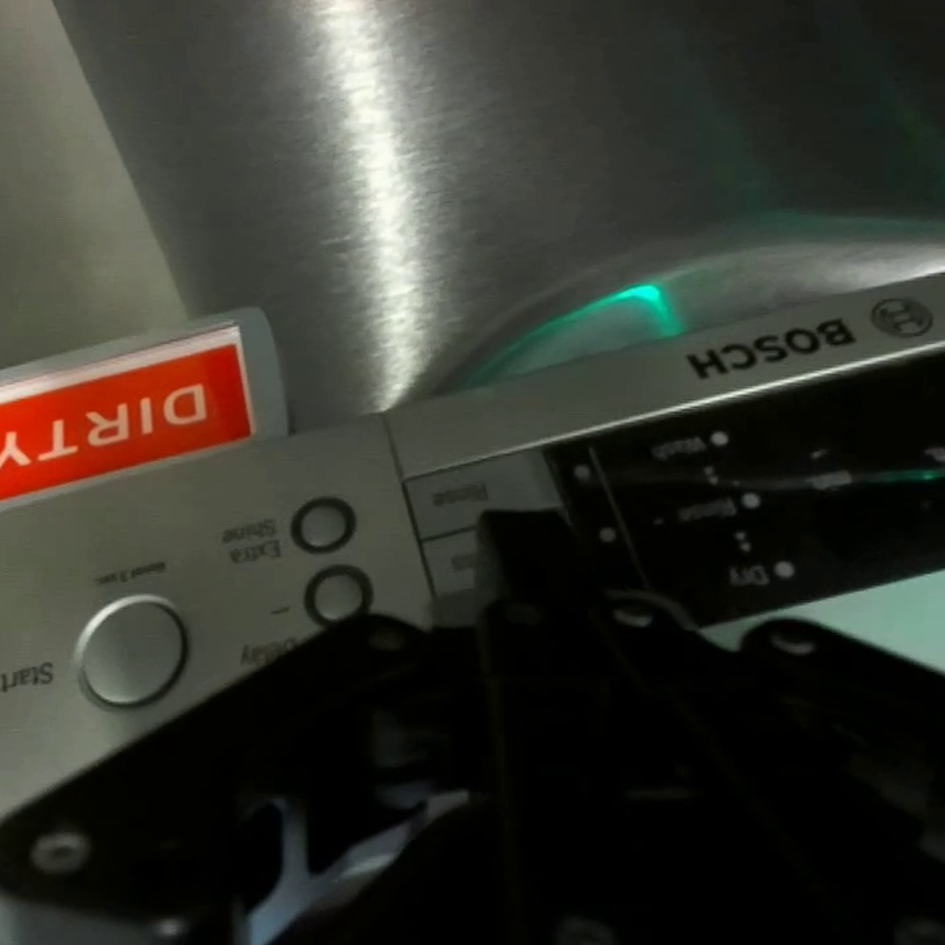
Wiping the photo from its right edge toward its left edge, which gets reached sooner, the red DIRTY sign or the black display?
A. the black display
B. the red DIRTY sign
A
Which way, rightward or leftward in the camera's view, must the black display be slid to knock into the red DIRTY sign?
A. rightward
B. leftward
B
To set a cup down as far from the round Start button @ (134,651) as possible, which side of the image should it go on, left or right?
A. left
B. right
B
